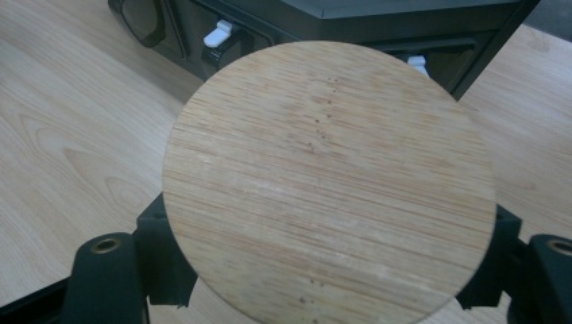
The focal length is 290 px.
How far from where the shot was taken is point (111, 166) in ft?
0.84

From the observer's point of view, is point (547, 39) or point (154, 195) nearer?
point (154, 195)

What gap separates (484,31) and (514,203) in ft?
0.50

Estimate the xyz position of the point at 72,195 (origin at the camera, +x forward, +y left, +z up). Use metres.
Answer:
(0.244, 0.178, -0.027)

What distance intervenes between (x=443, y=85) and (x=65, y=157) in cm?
32.0

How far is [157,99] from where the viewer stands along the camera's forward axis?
0.29 meters

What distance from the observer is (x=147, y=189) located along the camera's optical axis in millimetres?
247

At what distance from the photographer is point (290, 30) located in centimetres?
17.5

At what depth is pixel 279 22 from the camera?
0.17 m

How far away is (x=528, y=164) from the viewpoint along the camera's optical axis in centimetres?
26.8

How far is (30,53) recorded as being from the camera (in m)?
0.32

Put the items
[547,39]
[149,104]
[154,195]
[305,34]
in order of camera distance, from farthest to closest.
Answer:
[547,39], [149,104], [154,195], [305,34]

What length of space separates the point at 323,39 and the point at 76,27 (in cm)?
32.9

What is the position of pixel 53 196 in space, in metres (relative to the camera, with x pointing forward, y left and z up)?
(0.243, 0.194, -0.029)

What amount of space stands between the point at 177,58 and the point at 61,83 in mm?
124

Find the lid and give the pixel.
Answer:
(327, 182)

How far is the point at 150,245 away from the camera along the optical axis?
0.246 ft

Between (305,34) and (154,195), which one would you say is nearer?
(305,34)
